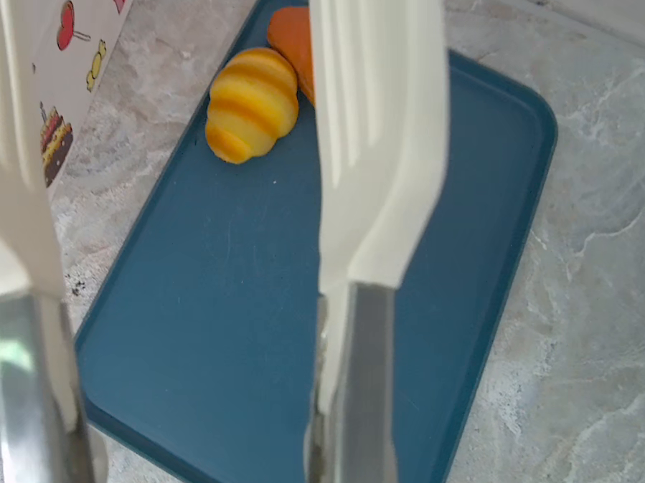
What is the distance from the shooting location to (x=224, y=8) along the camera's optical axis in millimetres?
420

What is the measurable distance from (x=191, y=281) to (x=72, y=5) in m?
0.199

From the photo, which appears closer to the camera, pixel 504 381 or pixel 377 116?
pixel 377 116

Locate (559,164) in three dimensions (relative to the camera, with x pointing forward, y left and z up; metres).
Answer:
(0.465, -0.187, 0.060)

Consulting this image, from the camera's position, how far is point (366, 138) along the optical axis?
78 mm

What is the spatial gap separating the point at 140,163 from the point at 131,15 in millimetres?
132

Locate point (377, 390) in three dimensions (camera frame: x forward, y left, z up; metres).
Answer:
(0.068, -0.006, -0.019)

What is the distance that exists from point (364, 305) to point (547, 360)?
390 mm

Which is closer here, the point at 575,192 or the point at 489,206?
the point at 489,206

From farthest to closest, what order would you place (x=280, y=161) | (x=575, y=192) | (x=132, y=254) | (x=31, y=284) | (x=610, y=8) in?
1. (x=610, y=8)
2. (x=575, y=192)
3. (x=280, y=161)
4. (x=132, y=254)
5. (x=31, y=284)

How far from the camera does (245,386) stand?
348 mm

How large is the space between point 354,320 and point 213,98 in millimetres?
331

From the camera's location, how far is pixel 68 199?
0.346 m

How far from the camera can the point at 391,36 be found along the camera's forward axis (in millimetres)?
73

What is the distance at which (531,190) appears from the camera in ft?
1.441

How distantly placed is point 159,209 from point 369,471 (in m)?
0.326

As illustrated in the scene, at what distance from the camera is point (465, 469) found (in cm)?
38.3

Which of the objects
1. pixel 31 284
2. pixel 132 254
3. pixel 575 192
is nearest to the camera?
pixel 31 284

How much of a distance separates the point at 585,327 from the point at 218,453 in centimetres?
29.4

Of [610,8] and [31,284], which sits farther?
[610,8]

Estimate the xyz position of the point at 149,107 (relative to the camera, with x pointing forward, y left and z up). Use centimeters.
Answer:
(38.1, 14.6, 10.5)

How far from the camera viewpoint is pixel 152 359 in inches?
13.17

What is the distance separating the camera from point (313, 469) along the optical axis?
6.8 centimetres
